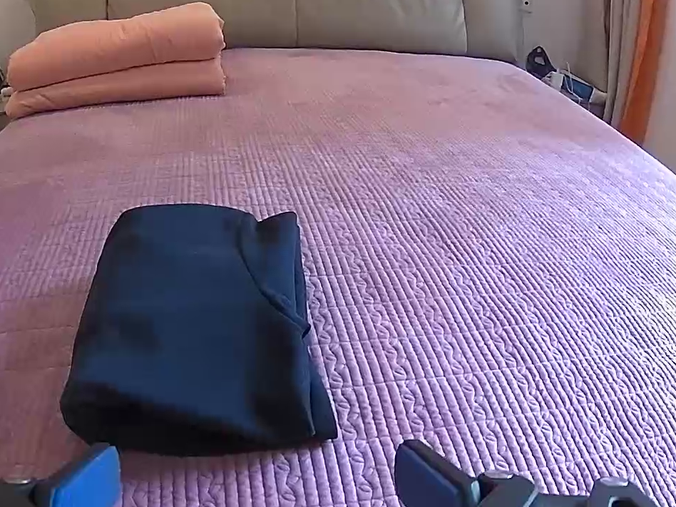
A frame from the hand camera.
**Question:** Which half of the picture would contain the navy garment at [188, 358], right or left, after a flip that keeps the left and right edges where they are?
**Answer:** Left.

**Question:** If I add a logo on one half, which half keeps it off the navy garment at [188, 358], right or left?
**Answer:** Right.

